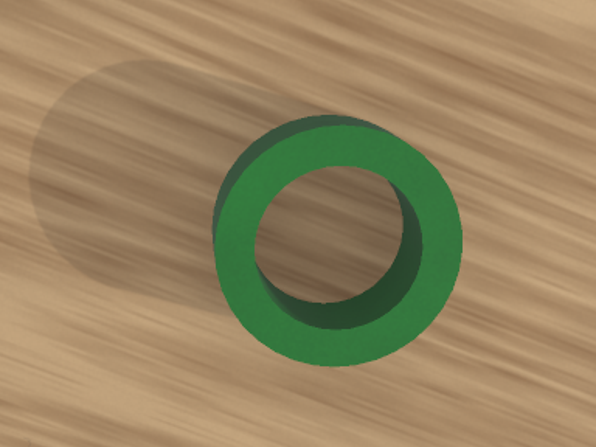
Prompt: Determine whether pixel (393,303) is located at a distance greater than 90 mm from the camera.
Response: yes

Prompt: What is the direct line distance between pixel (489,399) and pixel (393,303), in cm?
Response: 4.0 cm

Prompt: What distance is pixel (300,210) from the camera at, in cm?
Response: 22.5 cm

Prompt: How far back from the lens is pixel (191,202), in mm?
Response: 223 mm

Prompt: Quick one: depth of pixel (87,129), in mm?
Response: 217 mm

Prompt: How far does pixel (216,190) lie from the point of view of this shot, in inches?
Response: 8.8 in

